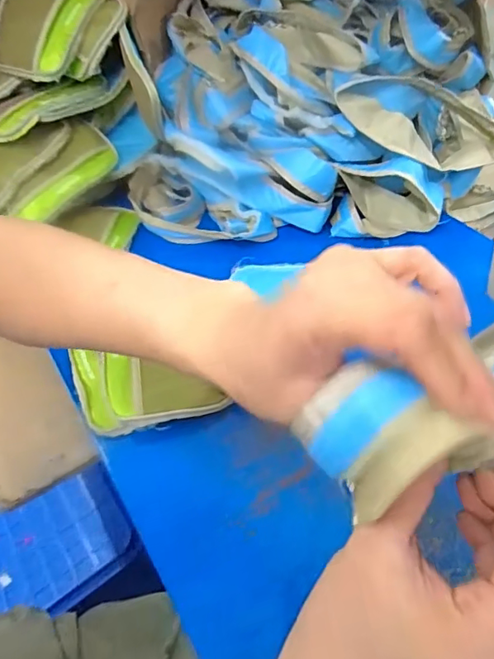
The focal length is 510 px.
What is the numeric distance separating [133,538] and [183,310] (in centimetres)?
66.3

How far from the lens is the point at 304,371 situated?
8.77 inches

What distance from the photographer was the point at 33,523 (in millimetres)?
901

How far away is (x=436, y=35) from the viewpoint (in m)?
0.63

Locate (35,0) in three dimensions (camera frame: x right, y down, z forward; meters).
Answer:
(-0.312, -0.510, 0.795)

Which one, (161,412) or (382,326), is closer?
(382,326)

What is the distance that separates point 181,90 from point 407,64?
34.5 centimetres

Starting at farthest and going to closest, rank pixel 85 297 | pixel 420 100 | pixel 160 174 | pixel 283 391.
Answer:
1. pixel 160 174
2. pixel 420 100
3. pixel 85 297
4. pixel 283 391

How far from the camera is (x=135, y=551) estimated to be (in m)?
0.84

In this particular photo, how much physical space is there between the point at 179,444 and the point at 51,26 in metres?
0.57

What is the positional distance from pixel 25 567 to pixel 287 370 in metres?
0.78

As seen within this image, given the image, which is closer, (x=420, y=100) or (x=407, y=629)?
(x=407, y=629)

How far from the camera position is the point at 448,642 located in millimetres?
186

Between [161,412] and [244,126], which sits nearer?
[161,412]

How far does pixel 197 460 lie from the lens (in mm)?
545

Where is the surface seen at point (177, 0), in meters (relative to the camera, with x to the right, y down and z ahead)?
(-0.106, -0.545, 0.813)

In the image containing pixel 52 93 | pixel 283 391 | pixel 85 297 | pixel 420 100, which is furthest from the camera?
pixel 52 93

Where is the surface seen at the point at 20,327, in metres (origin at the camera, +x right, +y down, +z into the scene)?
(-0.135, -0.005, 0.346)

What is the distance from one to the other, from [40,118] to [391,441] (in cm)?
70.7

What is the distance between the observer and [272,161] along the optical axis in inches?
26.67

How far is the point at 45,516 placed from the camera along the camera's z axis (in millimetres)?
905

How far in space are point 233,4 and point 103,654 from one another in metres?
0.90

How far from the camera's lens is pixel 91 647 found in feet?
1.65
